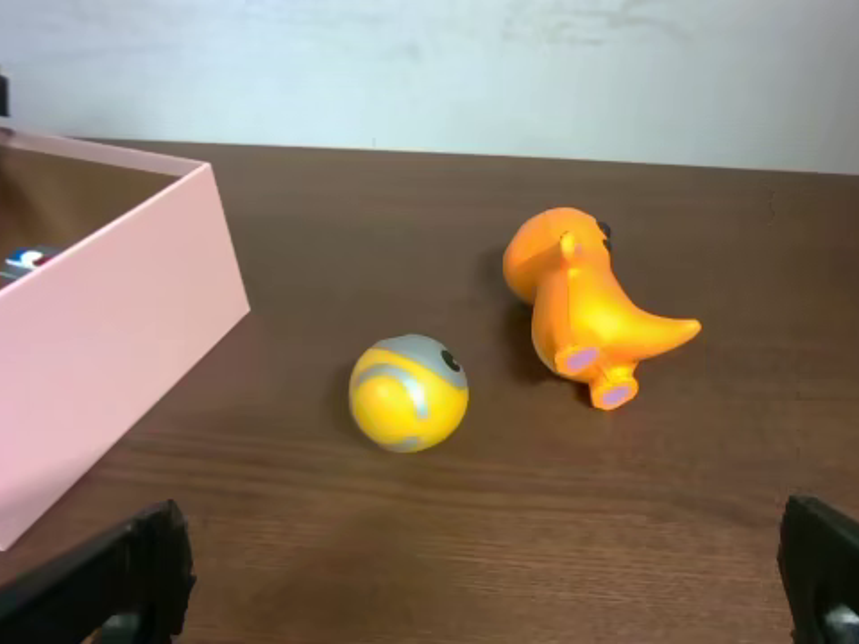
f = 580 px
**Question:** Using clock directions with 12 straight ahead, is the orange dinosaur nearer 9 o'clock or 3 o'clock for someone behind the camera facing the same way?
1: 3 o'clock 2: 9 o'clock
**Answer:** 1

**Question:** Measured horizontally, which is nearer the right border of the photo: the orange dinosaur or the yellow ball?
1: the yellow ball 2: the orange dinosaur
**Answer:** 2

